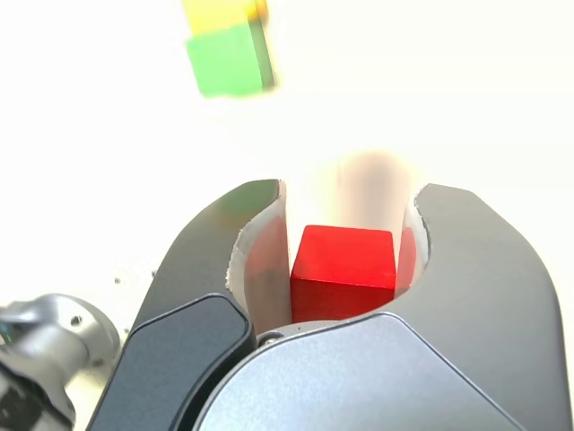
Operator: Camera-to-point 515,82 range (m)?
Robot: 0.220 m.
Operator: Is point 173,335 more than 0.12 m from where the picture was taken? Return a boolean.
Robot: False
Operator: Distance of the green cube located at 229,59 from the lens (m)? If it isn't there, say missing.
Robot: 0.204 m.
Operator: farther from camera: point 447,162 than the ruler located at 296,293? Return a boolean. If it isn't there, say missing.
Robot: missing
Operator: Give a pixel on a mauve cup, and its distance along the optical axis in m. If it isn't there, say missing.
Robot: missing
